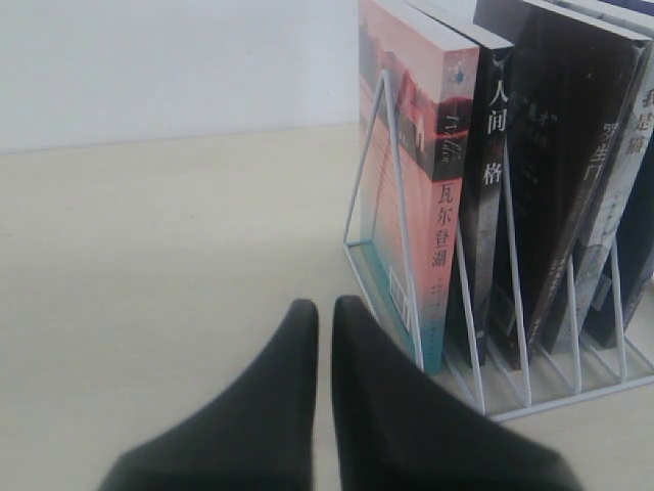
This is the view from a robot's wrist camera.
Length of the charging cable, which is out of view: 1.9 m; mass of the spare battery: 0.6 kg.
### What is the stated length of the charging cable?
The stated length of the charging cable is 1.9 m.

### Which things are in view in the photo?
Books, a wire rack, a pale tabletop, a pale wall and dark gripper fingers

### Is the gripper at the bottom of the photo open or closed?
The gripper appears to be closed, with only a very narrow gap between its fingers.

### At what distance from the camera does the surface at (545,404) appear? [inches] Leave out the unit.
12.4

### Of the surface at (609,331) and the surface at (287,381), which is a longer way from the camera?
surface at (609,331)

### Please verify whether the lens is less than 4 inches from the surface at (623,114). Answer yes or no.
no

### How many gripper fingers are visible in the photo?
Two fingers

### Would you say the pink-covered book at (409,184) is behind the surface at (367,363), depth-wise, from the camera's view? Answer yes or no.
yes

